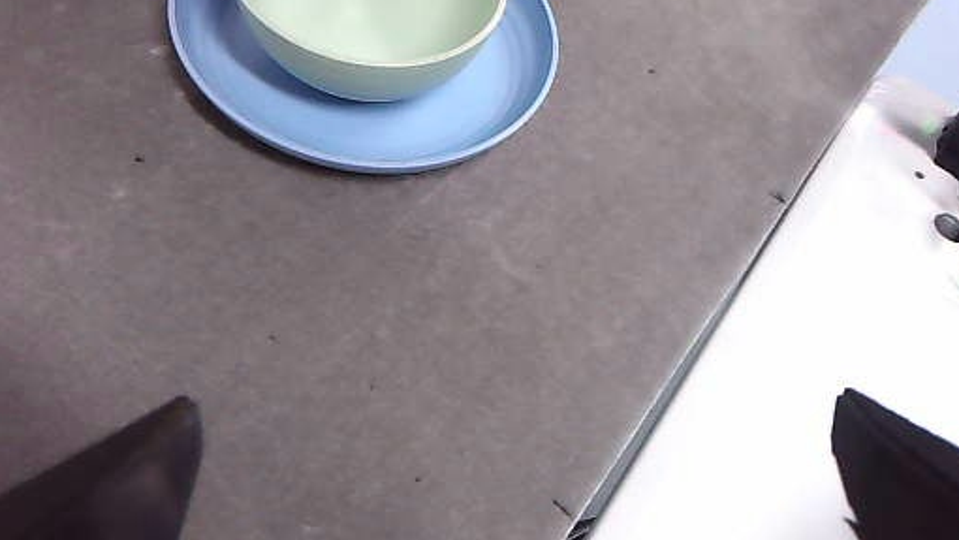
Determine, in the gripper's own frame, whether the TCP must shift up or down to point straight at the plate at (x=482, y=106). It's down in the gripper's frame.
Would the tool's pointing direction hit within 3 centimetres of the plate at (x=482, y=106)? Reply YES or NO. NO
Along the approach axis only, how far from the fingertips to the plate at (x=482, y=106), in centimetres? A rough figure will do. That'd be 35 centimetres.
